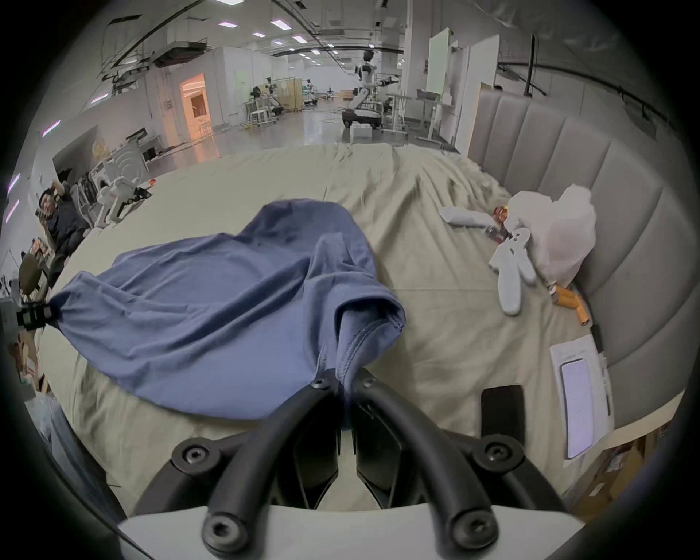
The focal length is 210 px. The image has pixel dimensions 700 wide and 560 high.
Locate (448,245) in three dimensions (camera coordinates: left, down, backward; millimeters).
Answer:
(-181, -64, -350)

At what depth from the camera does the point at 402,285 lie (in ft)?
0.964

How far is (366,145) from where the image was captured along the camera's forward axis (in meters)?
0.736

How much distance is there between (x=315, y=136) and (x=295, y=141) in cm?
36.7

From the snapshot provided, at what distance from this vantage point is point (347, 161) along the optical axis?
601 mm

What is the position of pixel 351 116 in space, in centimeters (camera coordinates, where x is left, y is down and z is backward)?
(-1.8, -284.5, -285.9)

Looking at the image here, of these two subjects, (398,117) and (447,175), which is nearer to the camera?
(447,175)

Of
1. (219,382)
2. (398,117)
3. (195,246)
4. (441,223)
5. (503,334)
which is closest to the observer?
(219,382)

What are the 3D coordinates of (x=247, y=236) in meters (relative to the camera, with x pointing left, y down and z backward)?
(0.182, -0.079, -0.333)

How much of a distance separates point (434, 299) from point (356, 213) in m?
0.230

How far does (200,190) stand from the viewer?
20.48 inches

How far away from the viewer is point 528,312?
0.856ft

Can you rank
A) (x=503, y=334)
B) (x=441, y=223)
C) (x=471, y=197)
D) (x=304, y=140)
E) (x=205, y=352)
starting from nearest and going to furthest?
1. (x=205, y=352)
2. (x=503, y=334)
3. (x=441, y=223)
4. (x=471, y=197)
5. (x=304, y=140)

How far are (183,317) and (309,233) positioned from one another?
0.792 ft

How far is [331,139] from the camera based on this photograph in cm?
270.5

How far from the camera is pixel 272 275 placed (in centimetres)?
26.4

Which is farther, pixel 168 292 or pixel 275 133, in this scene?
pixel 275 133

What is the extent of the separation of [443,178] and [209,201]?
0.674 m

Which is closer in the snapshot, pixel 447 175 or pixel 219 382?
pixel 219 382

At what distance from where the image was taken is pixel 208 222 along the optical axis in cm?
39.4

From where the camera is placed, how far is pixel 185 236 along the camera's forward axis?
14.40 inches

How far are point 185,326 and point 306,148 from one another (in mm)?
767

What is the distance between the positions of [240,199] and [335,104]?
22.034ft
